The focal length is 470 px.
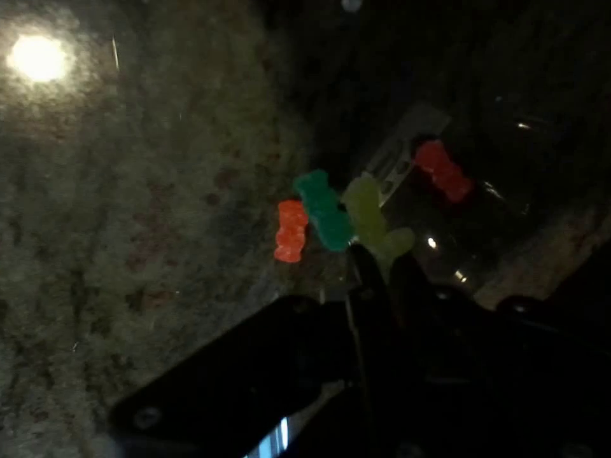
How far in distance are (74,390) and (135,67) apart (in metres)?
0.166

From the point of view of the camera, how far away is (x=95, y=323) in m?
0.217

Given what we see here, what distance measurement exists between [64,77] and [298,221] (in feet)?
0.340

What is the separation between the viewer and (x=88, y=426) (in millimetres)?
247

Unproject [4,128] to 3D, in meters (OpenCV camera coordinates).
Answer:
(-0.112, -0.038, 0.171)

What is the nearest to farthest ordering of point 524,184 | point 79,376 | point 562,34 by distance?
point 562,34
point 524,184
point 79,376

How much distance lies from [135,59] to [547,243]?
0.653 ft

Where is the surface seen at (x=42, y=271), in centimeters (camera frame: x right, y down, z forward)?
(-11.5, 1.9, 20.1)

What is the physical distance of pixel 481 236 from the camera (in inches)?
8.68

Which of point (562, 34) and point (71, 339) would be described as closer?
point (562, 34)

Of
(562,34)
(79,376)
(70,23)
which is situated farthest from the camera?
(79,376)

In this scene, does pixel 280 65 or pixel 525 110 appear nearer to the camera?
pixel 280 65

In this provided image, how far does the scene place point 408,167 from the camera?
0.198 meters

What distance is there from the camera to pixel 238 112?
0.589 ft

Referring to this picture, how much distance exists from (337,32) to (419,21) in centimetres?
3.1

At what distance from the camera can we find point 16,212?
0.612 ft

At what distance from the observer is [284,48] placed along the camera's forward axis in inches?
6.73

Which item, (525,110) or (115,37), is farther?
(525,110)

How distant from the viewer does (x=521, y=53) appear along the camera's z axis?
0.601ft

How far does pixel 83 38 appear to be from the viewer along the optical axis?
161 mm

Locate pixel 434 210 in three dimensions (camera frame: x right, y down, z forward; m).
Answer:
(0.058, -0.008, 0.211)

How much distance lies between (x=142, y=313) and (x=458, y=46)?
0.178 m

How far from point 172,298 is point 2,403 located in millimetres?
109
